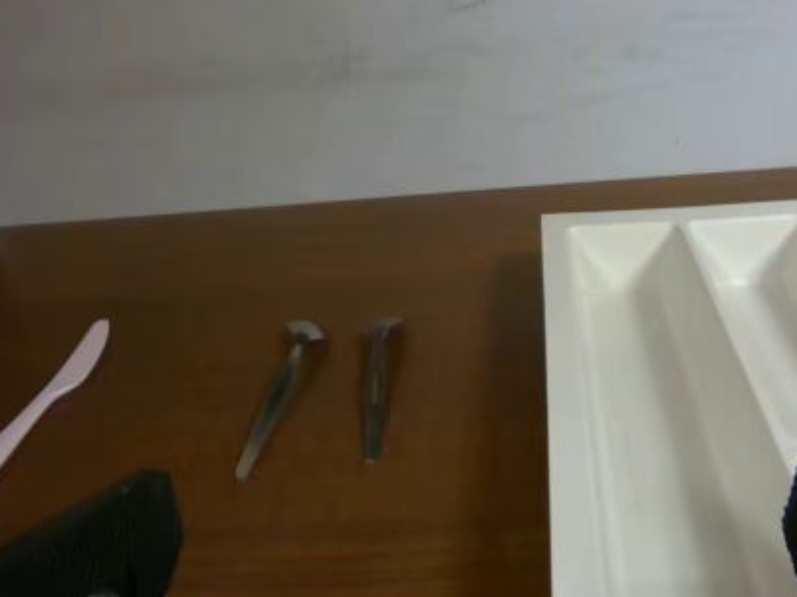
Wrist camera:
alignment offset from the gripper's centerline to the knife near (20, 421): left 27.6 centimeters and down 17.3 centimeters
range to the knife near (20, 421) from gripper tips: 39.7 centimeters
